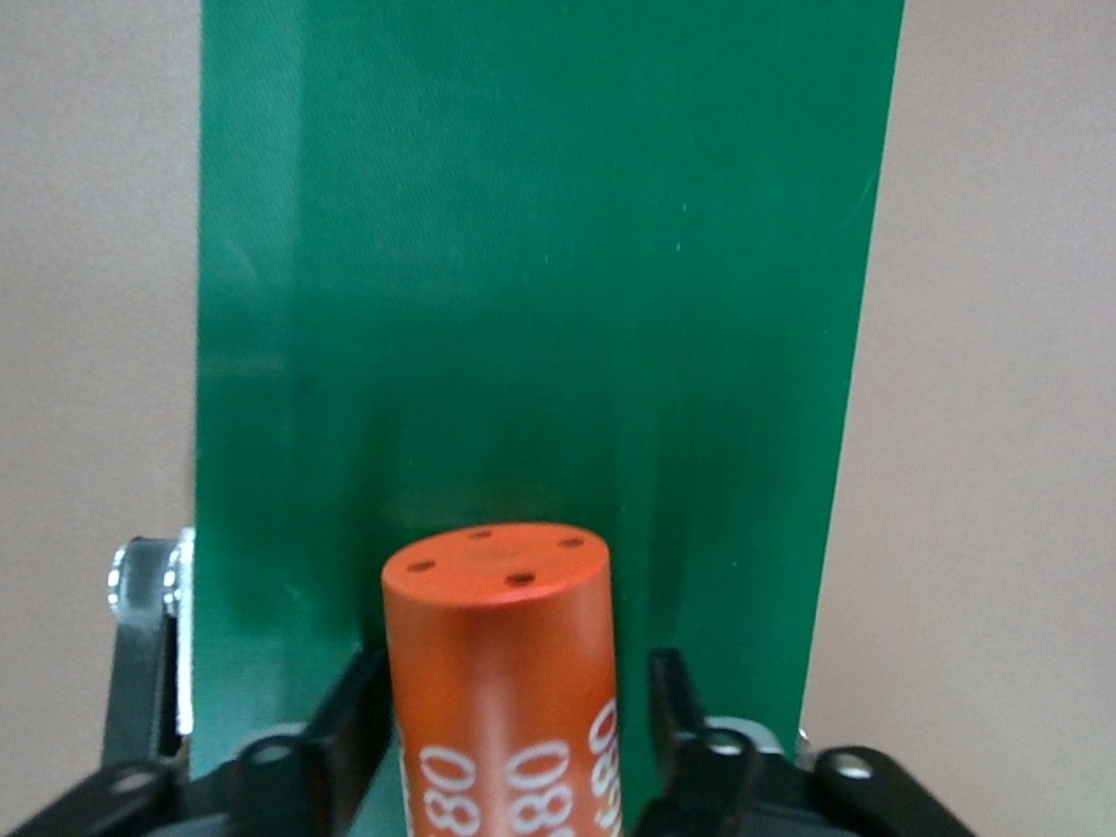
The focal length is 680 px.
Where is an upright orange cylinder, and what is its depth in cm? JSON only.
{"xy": [499, 646], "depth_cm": 11.1}
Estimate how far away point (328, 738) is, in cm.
11.9
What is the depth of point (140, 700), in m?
0.169
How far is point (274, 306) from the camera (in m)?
0.137
